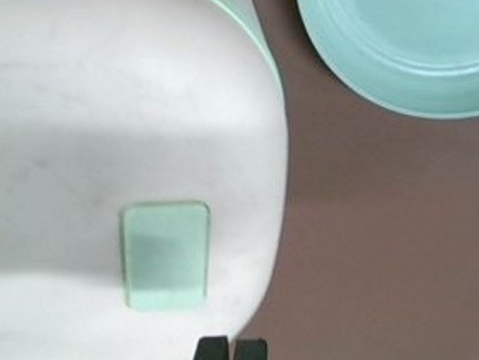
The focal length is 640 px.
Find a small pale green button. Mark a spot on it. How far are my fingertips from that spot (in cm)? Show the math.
Where the fingertips would meet: pixel (238, 357), depth ≈ 15.5 cm
Small pale green button: pixel (163, 234), depth ≈ 19.0 cm
Forward = object depth - fingertip depth = 19.0 - 15.5 = 3.5 cm
Right of the fingertips ≈ -2.5 cm
Down from the fingertips ≈ -2.4 cm
Distance = √(forward² + right² + down²) = √(3.5² + (-2.5)² + (-2.4)²) = 4.9 cm
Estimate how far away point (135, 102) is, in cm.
16.7
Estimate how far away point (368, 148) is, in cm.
41.4
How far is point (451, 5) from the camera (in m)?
0.359
